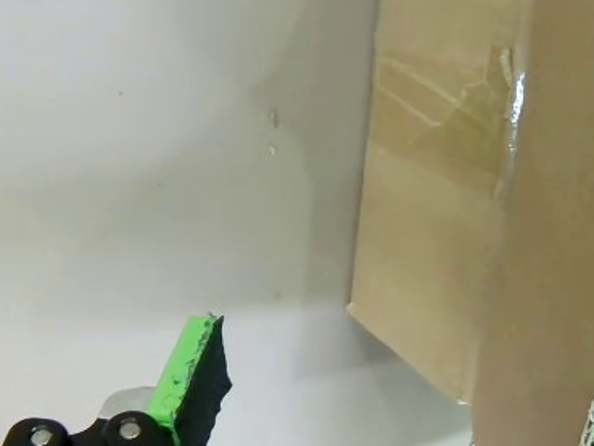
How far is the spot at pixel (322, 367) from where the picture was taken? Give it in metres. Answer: About 0.333 metres.
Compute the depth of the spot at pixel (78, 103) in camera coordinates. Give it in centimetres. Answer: About 23.3 centimetres.
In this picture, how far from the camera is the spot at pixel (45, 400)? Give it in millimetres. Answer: About 266 millimetres.
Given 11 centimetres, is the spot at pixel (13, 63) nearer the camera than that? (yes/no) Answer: No.
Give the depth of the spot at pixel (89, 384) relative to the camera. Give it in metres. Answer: About 0.273 metres.
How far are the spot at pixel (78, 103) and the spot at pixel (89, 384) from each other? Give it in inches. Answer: About 5.4 inches.
